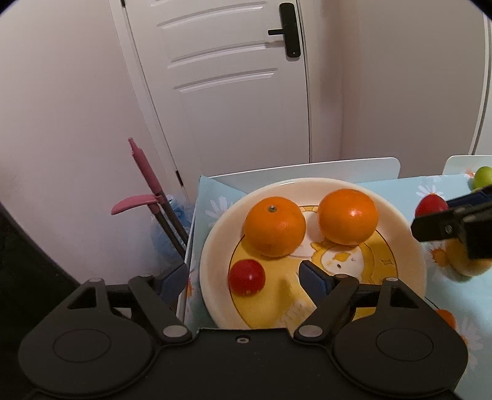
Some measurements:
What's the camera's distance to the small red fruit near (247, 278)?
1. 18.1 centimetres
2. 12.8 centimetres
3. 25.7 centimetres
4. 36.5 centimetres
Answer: 1
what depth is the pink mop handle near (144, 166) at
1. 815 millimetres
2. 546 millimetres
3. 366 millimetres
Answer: 3
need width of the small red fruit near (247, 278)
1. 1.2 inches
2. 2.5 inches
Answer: 1
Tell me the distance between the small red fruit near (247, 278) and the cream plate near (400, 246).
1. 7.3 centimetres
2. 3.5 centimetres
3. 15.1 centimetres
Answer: 3
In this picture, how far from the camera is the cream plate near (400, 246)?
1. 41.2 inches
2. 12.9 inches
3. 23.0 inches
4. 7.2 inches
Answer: 4
